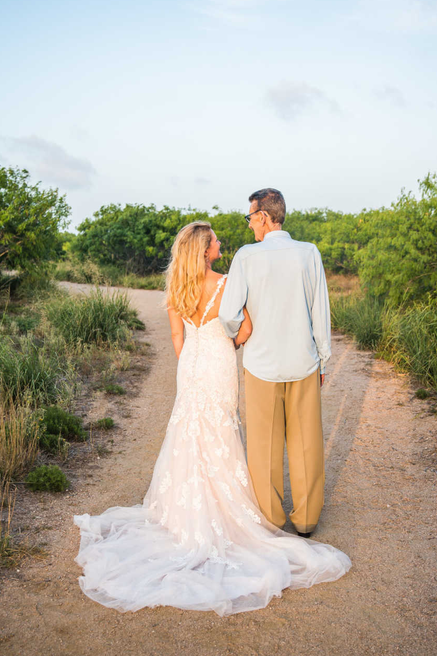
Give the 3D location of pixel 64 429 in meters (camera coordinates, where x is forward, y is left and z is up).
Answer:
(6.05, 1.67, -1.09)

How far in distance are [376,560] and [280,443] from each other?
995 mm

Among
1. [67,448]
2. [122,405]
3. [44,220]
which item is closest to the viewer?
[67,448]

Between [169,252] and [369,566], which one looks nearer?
[369,566]

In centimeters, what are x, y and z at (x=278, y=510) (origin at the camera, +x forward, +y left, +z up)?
(382, -41, -125)

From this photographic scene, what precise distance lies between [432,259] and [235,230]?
1337cm

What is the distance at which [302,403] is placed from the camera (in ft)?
12.1

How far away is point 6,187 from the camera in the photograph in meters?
12.2

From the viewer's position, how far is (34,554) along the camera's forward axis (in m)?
3.78

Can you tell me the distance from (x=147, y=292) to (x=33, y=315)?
27.8 feet

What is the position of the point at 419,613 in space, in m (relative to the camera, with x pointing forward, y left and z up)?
(3.09, -1.12, -1.59)

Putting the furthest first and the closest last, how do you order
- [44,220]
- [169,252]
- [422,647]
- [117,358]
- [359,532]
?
[169,252]
[44,220]
[117,358]
[359,532]
[422,647]

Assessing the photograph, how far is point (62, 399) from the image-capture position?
6.88 metres

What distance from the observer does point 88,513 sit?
4461mm

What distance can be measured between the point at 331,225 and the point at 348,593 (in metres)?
21.2

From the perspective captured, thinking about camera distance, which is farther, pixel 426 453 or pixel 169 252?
pixel 169 252

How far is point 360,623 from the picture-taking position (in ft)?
9.85

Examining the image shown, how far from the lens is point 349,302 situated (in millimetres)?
12538

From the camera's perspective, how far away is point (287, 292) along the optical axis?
11.6ft

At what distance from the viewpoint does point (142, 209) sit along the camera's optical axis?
25030 mm

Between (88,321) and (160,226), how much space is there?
14.9 m

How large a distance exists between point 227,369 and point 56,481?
202 cm

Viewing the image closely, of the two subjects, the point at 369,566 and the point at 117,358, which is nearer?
the point at 369,566
